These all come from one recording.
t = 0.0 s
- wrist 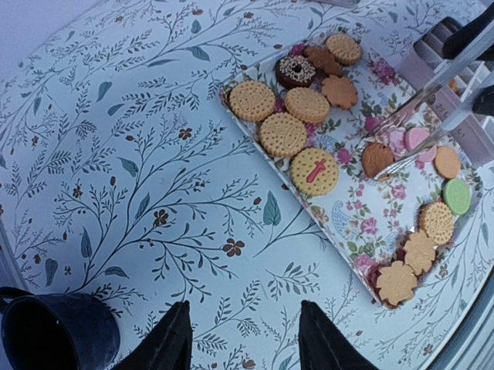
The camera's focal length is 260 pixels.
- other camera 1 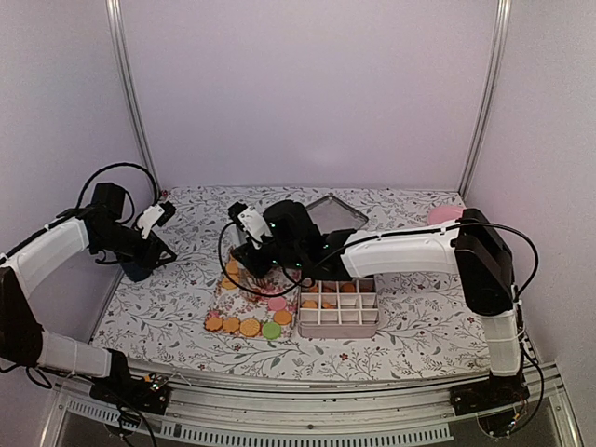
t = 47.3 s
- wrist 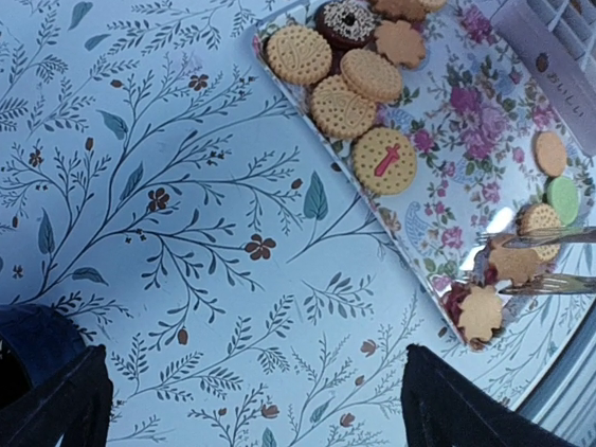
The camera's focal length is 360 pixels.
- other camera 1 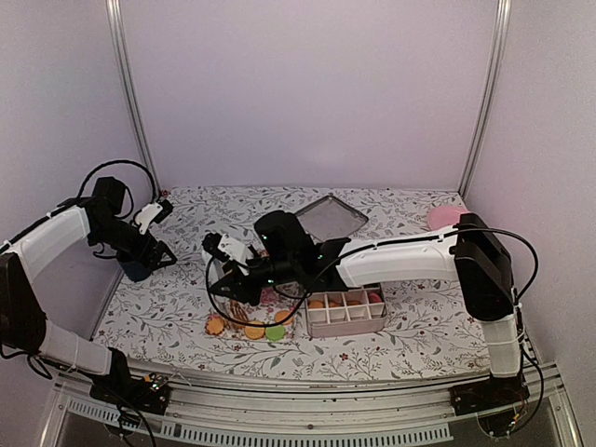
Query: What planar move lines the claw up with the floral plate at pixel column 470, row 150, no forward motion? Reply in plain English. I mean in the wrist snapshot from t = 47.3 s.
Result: Slide 16.9 centimeters right and 0.6 centimeters up.
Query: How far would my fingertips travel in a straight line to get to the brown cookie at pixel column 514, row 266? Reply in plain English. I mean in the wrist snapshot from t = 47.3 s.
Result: 23.6 centimeters away.
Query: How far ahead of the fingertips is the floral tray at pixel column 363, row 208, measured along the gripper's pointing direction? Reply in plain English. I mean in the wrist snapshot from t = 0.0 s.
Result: 14.7 centimeters or so.
